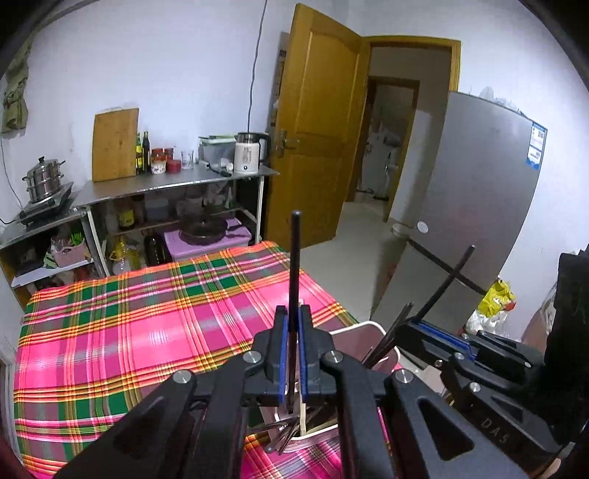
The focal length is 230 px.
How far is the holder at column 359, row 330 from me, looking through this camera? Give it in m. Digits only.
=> 0.254
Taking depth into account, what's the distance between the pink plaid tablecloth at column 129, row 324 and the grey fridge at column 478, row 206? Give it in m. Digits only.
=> 1.164
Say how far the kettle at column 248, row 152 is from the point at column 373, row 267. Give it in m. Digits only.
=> 1.394
